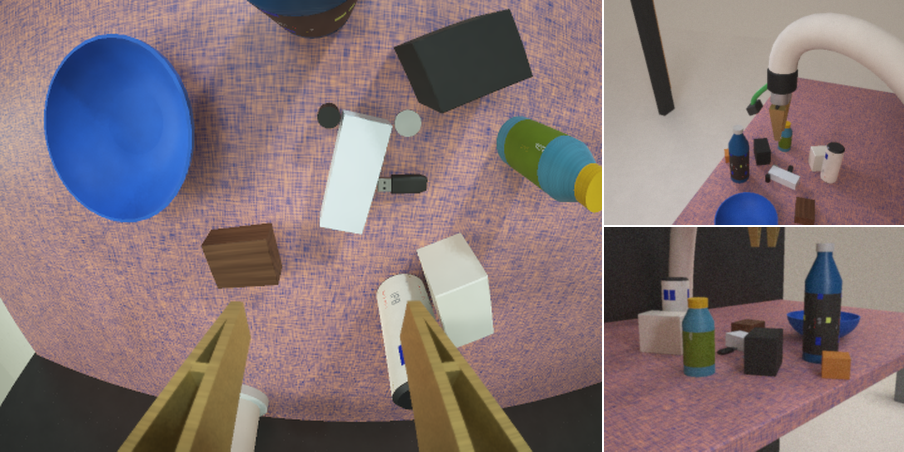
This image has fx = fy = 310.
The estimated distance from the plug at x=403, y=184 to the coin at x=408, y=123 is 2.0 inches.
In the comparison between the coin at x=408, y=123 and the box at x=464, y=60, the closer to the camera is the box.
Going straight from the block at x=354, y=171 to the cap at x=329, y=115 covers 1.8 inches.
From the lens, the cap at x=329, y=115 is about 8.6 inches away.
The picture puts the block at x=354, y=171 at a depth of 9.3 inches.
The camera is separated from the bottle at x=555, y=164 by 6.2 inches.
